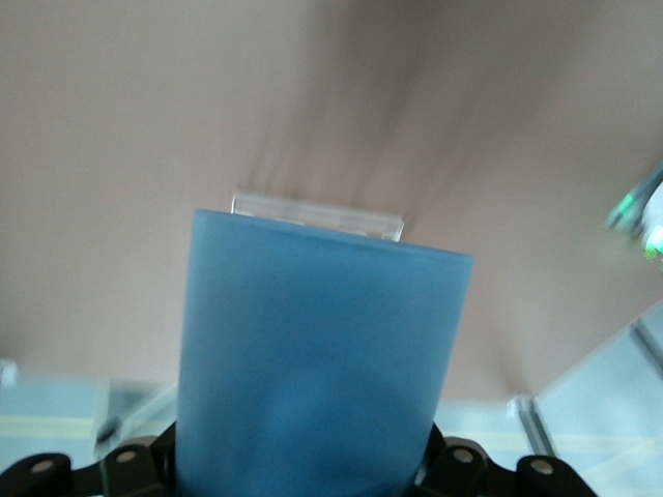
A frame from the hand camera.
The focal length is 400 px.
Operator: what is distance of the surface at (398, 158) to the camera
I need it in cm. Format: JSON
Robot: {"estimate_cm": 47.7}
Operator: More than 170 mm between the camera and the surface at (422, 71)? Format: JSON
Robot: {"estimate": true}
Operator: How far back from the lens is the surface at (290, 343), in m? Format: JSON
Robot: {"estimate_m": 0.088}
